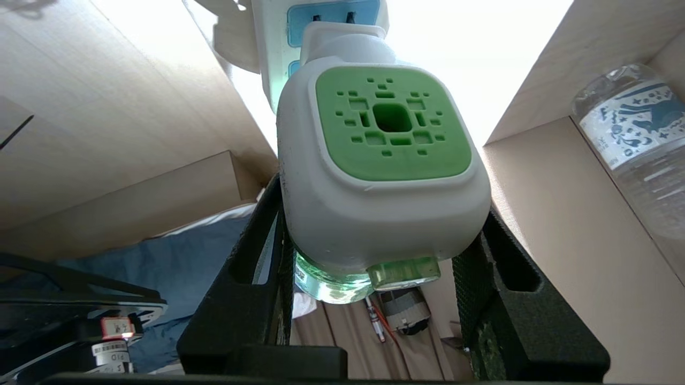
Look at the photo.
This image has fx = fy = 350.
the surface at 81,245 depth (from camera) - 157 centimeters.
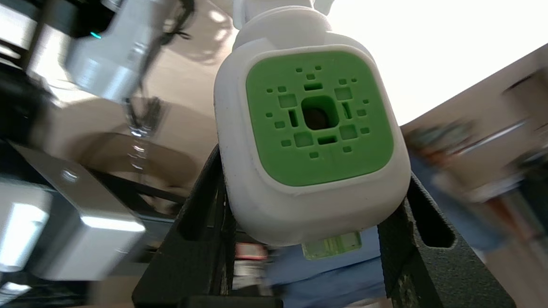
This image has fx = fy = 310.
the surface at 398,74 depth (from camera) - 24 centimeters.
